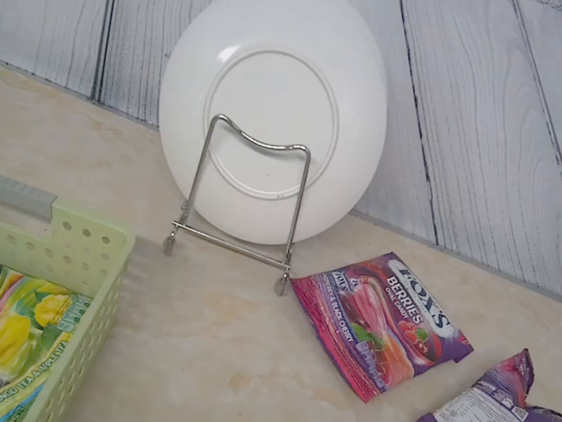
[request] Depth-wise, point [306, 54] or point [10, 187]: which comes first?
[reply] point [10, 187]
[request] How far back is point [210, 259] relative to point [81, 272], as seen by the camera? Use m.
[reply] 0.094
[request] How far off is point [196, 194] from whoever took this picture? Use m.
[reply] 0.451
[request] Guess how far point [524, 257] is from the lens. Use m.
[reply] 0.608
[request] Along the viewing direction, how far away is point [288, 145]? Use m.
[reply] 0.413
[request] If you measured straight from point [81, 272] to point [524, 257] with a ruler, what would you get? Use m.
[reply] 0.519
